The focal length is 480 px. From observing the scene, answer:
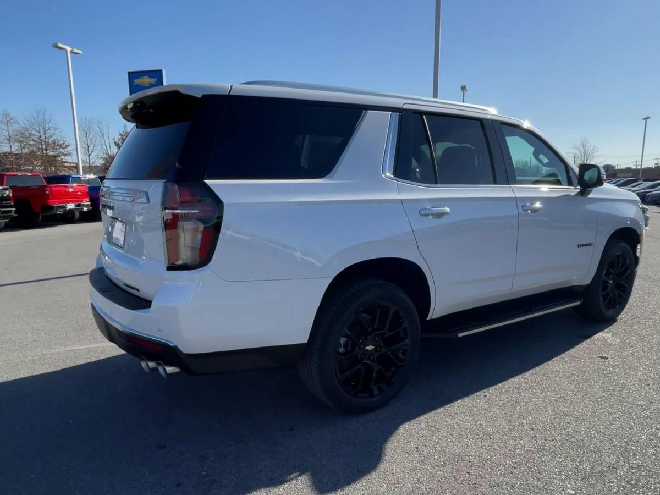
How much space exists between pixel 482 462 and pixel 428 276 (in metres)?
1.16

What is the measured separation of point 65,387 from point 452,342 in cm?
317

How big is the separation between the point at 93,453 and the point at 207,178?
168cm

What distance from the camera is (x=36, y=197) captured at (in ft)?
51.3

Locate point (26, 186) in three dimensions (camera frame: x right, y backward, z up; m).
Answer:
(-9.50, -15.75, 1.93)

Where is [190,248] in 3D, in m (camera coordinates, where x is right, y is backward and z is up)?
(-0.70, -2.47, 0.00)

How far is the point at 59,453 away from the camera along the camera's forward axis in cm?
280

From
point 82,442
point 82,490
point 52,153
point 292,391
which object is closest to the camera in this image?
point 82,490

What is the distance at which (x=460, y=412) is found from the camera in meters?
3.09

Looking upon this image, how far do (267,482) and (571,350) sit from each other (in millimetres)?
2919

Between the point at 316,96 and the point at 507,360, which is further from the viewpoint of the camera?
the point at 507,360

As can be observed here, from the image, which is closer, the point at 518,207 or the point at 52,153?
the point at 518,207

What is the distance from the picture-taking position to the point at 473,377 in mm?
3600

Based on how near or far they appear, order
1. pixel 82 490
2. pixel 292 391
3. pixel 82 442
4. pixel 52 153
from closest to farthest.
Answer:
pixel 82 490, pixel 82 442, pixel 292 391, pixel 52 153

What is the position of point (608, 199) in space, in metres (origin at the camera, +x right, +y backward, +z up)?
(2.65, -4.42, 0.46)

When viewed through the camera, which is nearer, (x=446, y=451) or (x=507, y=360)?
(x=446, y=451)

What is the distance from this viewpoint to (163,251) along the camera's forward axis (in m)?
2.56

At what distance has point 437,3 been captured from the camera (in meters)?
11.7

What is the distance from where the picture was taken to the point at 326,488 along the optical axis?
241cm

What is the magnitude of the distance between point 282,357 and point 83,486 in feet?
3.77

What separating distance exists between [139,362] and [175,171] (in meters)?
2.18

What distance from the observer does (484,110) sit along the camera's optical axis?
3831 millimetres

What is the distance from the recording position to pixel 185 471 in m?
2.58
